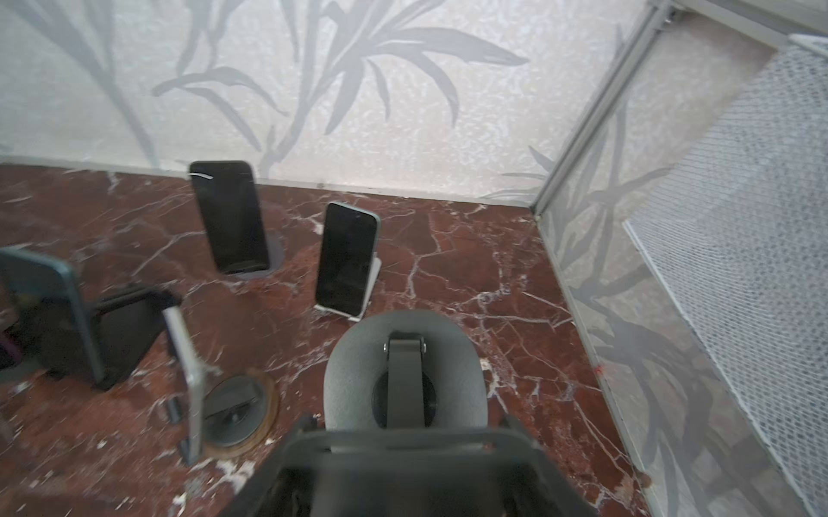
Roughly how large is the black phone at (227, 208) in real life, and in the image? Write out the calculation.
True size ≈ 14.4 cm
Endpoints: (218, 161), (240, 272)
Size in the image = √((240 - 218)² + (272 - 161)²) = 113 px
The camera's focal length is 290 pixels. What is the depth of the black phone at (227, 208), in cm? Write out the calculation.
Distance = focal length × true size / size in the image = 290 × 14.4 / 113 = 37.0 cm
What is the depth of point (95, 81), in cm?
46.7
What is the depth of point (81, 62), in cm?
44.6
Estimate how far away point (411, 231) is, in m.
0.554
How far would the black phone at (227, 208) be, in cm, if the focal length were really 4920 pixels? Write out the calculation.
Distance = focal length × true size / size in the image = 4920 × 14.4 / 113 = 627.0 cm
